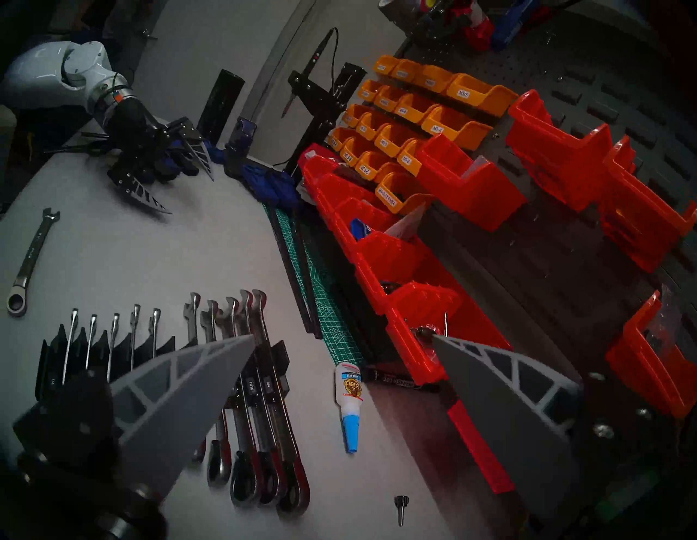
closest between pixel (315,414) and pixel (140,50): Pixel (315,414).
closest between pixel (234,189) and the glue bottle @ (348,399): The glue bottle @ (348,399).
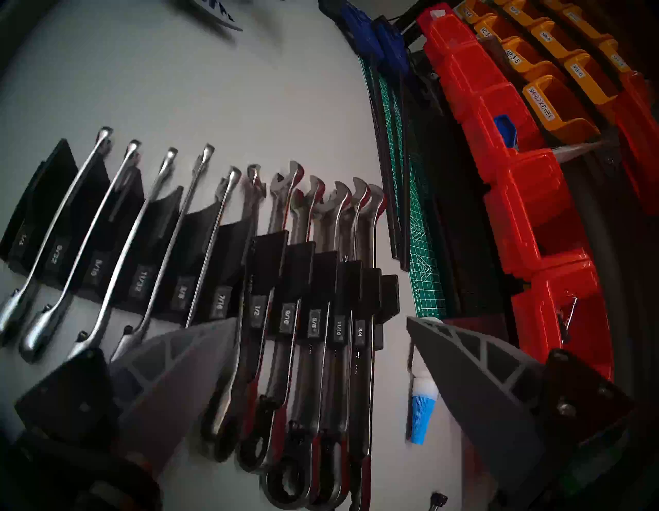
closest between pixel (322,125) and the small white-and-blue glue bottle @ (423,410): The small white-and-blue glue bottle @ (423,410).
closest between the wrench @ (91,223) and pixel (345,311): The wrench @ (91,223).
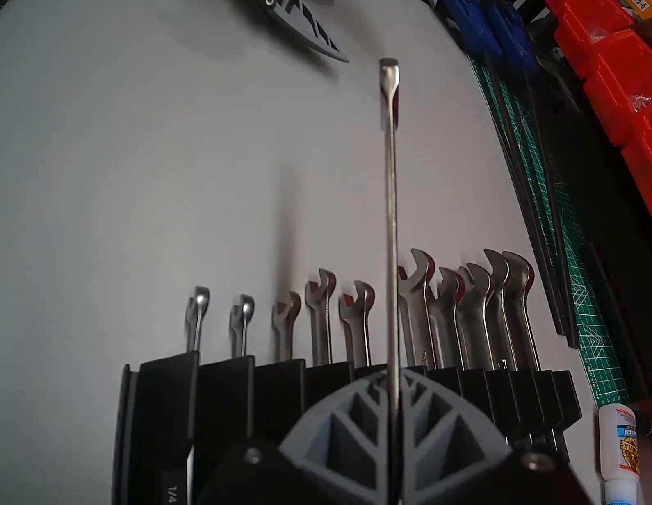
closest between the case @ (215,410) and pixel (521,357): The case @ (215,410).
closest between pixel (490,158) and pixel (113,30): Pixel (113,30).
